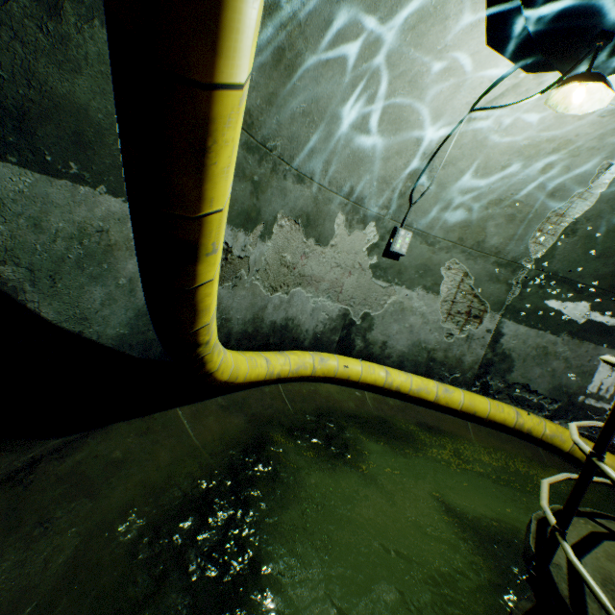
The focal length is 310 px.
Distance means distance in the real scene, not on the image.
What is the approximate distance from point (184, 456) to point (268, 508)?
897mm

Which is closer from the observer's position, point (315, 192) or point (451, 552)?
point (451, 552)

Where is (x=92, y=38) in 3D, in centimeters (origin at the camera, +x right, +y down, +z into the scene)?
(-112, -140, 160)

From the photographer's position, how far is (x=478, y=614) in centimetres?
229

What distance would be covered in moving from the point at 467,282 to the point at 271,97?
4310 mm

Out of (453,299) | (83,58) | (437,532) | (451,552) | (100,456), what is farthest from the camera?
(453,299)

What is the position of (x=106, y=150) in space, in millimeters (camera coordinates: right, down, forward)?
(-1263, -986, 1930)

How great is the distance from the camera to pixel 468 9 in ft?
8.91

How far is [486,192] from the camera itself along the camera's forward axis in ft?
15.4

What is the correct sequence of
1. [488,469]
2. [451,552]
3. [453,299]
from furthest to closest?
[453,299]
[488,469]
[451,552]

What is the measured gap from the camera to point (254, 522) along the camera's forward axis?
8.60 feet

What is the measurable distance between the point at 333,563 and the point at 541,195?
5.41m

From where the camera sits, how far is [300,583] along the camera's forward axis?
7.36 ft

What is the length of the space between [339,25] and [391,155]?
5.93 ft

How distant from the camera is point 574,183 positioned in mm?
4363

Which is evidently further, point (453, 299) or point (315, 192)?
point (453, 299)

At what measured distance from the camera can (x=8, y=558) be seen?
161cm

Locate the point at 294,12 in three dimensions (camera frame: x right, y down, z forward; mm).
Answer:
(-102, -2320, 2414)

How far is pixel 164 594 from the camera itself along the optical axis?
1815 mm

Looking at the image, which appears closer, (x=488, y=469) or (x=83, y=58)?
(x=83, y=58)

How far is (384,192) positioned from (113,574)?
4.90m

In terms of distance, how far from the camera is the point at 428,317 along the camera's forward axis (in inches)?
218

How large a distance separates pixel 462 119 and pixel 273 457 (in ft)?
15.2
